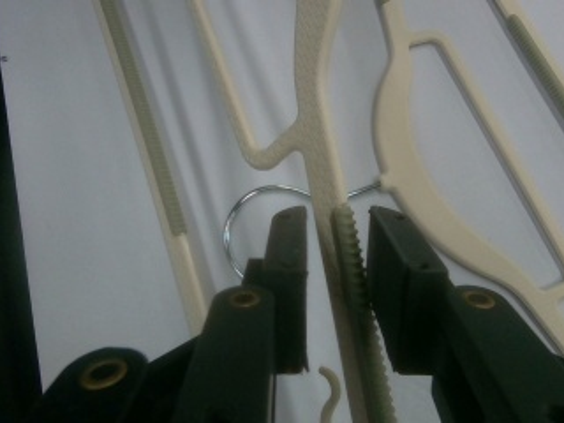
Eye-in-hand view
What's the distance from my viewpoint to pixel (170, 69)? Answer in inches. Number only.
7.4

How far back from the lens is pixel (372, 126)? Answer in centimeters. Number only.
18.8

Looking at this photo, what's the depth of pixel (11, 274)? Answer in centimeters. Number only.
15.3

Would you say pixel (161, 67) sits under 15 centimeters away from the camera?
no

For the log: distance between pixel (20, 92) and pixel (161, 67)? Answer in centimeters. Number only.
6.2

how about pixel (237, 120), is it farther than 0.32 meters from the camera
no

